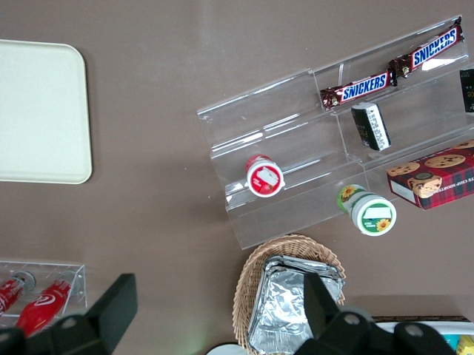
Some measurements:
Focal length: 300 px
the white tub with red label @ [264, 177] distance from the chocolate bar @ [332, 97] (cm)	20.0
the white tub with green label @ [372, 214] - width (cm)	4.9
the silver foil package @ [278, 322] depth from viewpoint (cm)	56.2
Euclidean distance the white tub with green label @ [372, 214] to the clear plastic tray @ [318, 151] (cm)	22.7
